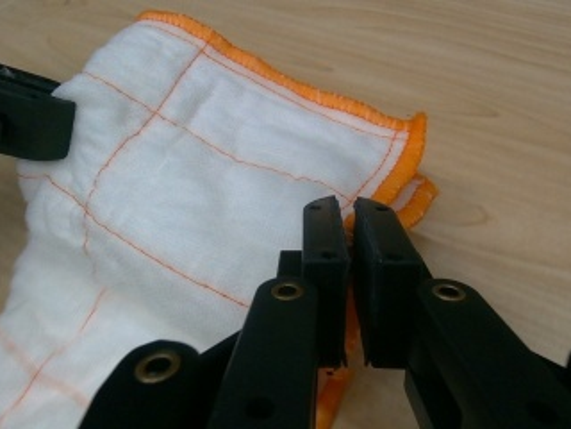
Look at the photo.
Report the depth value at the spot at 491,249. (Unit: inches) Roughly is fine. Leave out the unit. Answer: 6
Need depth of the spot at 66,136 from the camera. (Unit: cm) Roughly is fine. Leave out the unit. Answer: 13
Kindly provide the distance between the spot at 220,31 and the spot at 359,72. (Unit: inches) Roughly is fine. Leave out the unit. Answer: 5
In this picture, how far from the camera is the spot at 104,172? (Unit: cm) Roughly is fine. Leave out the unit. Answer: 13
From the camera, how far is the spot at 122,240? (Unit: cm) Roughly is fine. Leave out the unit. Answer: 12
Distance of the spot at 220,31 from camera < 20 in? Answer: Yes.
